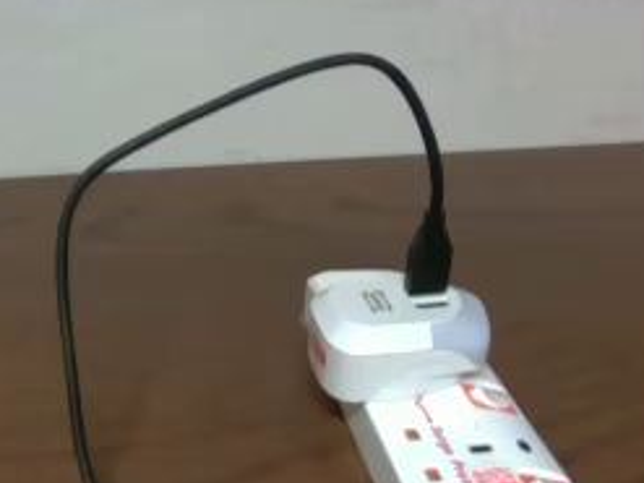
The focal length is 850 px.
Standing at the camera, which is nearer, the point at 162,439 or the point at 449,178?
the point at 162,439

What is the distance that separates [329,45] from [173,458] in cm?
34.5

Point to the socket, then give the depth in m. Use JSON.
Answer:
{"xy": [470, 481], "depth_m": 0.305}

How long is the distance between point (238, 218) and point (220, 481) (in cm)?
23.7

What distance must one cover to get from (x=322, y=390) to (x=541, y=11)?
13.99 inches

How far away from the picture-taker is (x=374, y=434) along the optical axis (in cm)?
33.4

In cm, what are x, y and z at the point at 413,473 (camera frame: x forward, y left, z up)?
(30.9, -3.1, -8.3)

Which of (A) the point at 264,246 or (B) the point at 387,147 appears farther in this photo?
(B) the point at 387,147

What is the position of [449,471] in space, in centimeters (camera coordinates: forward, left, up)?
(30.9, -4.3, -8.1)

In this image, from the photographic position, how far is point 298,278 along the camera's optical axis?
1.559 feet

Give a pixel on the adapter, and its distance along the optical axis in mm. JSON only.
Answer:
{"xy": [389, 317], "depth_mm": 347}

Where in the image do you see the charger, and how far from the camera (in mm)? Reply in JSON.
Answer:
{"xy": [69, 335], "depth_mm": 400}

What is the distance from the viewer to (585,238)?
0.54m

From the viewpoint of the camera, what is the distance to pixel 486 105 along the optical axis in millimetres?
649

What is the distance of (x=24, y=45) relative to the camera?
544 mm

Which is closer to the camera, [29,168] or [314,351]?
[314,351]

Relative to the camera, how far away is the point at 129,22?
1.824ft

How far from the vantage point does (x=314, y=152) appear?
24.87 inches

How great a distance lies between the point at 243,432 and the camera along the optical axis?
357mm

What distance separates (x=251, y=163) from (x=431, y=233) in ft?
0.92
